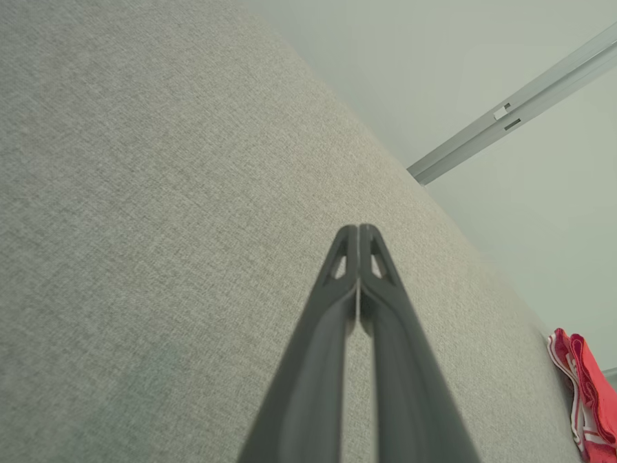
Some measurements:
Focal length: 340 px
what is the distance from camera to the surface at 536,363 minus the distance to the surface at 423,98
Approx. -26.8 cm
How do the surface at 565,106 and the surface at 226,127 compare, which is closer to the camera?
The surface at 226,127
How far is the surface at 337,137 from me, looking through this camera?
Approx. 33.7 cm
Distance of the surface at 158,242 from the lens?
Approx. 17.3 cm
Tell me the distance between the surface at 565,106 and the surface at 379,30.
Approx. 40.9 cm
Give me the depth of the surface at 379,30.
Approx. 61.9 cm
